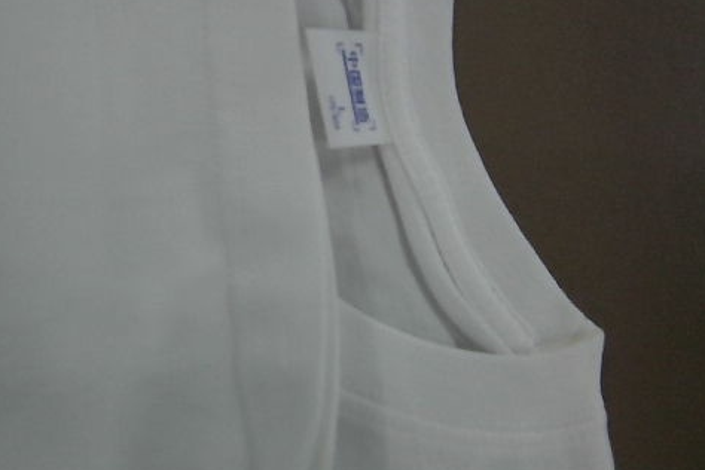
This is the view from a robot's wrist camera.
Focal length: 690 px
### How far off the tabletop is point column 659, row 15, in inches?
0.0 in

